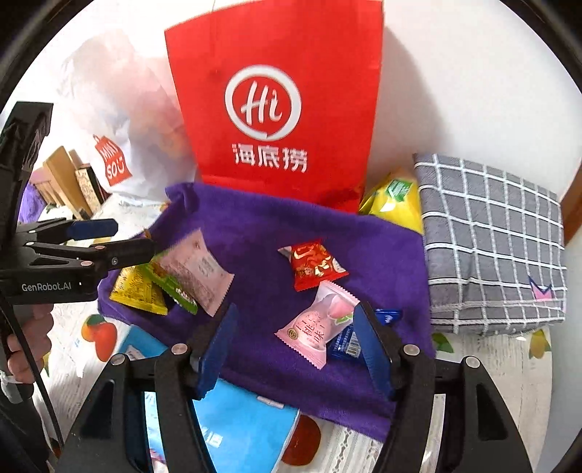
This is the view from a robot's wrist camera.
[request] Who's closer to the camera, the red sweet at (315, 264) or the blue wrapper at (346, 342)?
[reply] The blue wrapper is the nearer one.
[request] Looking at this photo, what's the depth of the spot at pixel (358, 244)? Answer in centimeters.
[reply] The camera is 25.7 cm from the spot at pixel (358, 244).
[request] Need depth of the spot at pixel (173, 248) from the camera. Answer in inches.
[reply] It's 7.9 in away.
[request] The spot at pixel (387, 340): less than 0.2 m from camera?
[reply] yes
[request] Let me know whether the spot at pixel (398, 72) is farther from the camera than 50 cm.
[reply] no
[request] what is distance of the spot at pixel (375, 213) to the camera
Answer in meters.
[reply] About 0.263 m from the camera.
